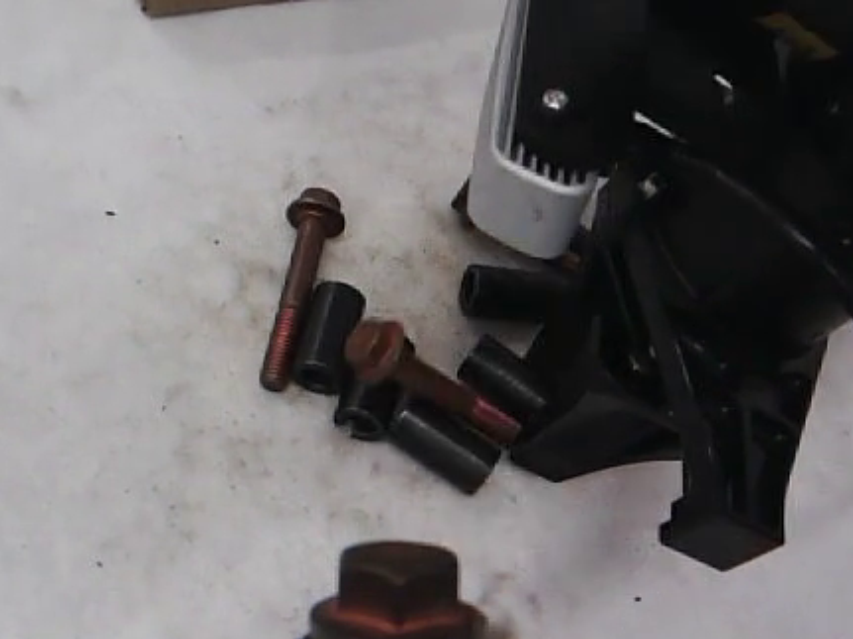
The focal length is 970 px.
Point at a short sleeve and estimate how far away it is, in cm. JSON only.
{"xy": [327, 337], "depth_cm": 30.9}
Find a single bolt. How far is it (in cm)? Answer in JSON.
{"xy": [303, 283], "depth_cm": 32.3}
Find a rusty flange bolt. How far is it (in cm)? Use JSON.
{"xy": [410, 590], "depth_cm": 10.6}
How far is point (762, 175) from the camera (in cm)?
22.8
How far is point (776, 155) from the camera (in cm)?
22.6
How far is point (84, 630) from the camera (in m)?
0.26
